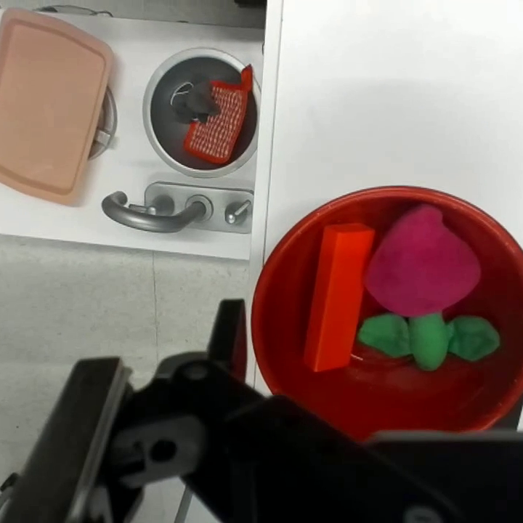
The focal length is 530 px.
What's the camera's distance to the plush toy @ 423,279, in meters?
~0.303 meters.
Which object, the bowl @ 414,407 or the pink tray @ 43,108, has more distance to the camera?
The pink tray.
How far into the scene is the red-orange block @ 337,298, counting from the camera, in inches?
~12.5 inches.
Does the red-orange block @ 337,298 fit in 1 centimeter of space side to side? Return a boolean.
False
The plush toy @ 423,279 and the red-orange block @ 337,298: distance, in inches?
~2.0 inches.
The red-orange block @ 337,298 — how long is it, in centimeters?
~9.2 centimeters.
